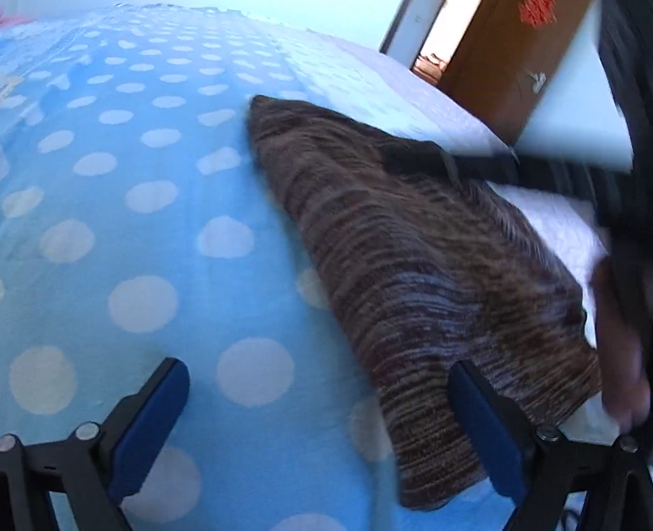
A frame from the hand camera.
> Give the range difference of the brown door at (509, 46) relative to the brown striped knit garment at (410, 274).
1644 mm.
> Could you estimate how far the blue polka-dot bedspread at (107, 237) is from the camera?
Its depth is about 139 mm.
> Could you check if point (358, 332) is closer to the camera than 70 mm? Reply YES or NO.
NO
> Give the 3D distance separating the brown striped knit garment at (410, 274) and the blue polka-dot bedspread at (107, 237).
Straight line: 146 mm.
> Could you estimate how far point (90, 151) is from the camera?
Close to 177 mm.
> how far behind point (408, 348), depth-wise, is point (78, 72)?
Roughly 124 mm farther from the camera.
